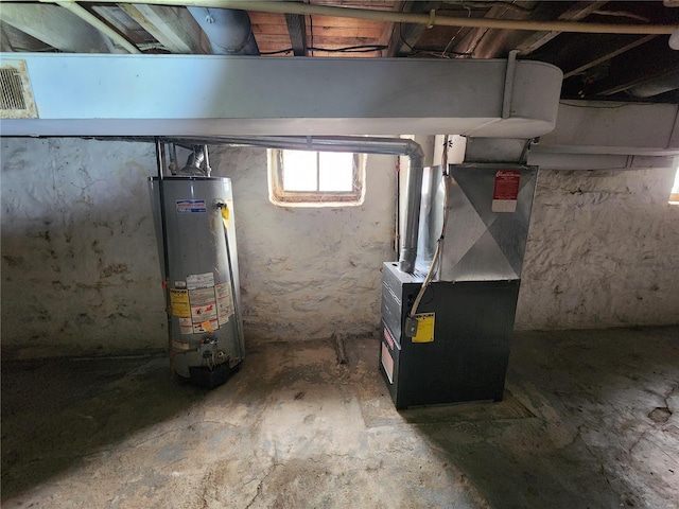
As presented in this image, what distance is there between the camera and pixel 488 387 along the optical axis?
1.88 metres

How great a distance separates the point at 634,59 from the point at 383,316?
1872 mm

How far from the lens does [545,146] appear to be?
1.66 m

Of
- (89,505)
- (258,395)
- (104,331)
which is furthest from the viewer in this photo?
(104,331)

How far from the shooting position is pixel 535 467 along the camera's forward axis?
1.49 meters

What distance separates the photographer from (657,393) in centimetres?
202

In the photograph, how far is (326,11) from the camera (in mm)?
862

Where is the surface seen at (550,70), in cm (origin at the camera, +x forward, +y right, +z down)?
(110, 78, -68)

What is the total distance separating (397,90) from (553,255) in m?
2.47

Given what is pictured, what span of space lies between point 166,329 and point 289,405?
127 cm

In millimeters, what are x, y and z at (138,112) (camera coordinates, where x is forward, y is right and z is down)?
(1028, -696, -490)

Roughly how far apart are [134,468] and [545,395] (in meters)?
2.46

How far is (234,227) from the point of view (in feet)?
7.17

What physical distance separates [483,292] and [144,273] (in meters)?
2.42

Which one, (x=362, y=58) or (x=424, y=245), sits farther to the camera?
(x=424, y=245)

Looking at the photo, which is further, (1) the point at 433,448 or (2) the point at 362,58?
(1) the point at 433,448

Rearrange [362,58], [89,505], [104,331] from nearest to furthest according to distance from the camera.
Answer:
[362,58]
[89,505]
[104,331]

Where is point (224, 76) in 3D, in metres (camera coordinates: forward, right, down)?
(1.02, -0.40, -0.61)

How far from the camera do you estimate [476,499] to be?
4.35 ft

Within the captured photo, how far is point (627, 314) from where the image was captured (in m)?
2.92

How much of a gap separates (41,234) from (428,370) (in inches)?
113

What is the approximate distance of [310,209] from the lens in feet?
7.80

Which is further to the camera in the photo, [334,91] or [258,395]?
[258,395]
